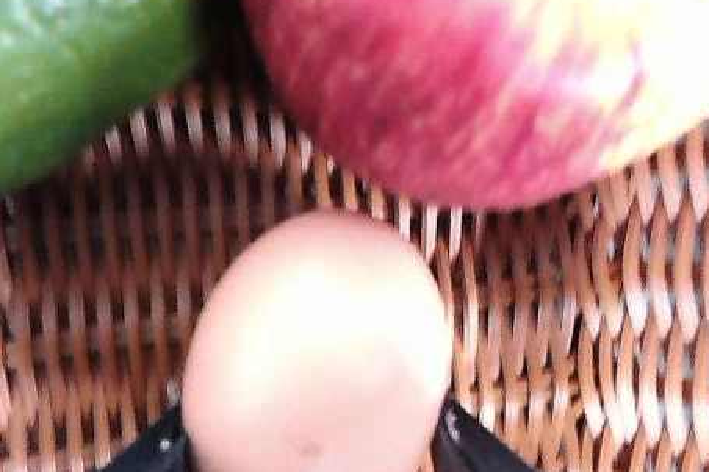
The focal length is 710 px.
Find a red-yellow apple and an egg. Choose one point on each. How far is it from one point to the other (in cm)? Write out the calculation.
Red-yellow apple: pixel (484, 41), depth ≈ 7.4 cm
Egg: pixel (315, 389), depth ≈ 9.6 cm
Difference in the image plane ≈ 4.4 cm
Depth difference = 9.6 - 7.4 = 2.2 cm
Straight-line distance = √(difference in the image plane² + depth difference²) = √(4.4² + 2.2²) = 4.9 cm
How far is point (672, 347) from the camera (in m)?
0.129
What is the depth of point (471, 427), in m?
0.112
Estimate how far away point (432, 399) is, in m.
0.103
